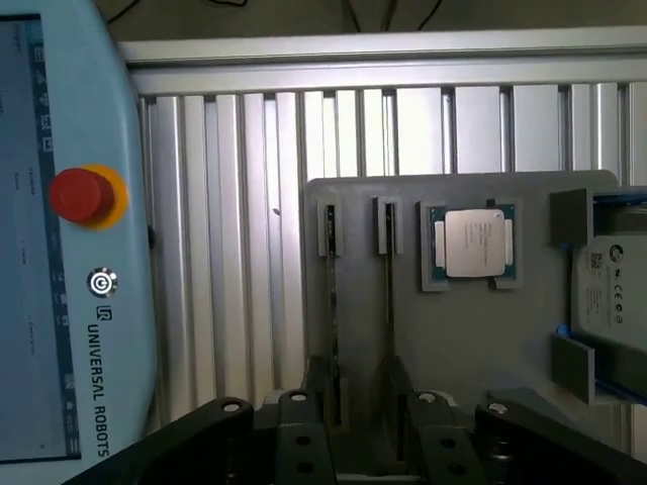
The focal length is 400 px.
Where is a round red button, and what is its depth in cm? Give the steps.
Position in the image: (82, 196)
Edge pixels: (81, 169), (81, 222)
Size in pixels = 222 − 169 = 53 px
Physical size ≈ 2.8 cm
Distance = focal length × physical size / size in pixels = 400 × 2.8 / 53 = 21.1 cm
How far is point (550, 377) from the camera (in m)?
0.26
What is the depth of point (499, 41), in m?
0.27
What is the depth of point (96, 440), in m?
0.23
